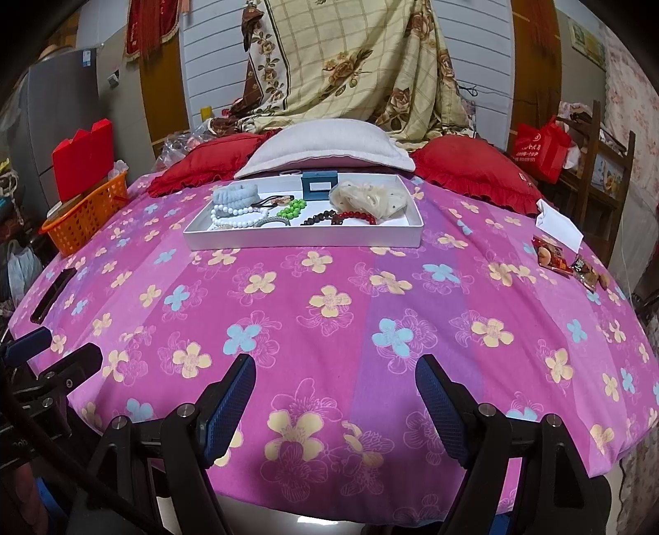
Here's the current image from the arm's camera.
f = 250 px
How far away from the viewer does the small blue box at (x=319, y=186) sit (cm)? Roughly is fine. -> around 43cm
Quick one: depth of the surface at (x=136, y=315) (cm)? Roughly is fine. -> around 25cm
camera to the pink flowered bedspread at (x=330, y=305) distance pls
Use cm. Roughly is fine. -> around 25cm
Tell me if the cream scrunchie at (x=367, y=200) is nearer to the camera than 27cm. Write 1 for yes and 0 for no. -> 0
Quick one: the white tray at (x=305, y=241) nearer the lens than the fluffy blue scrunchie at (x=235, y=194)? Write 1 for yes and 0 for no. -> 1
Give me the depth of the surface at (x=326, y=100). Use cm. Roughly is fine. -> around 86cm
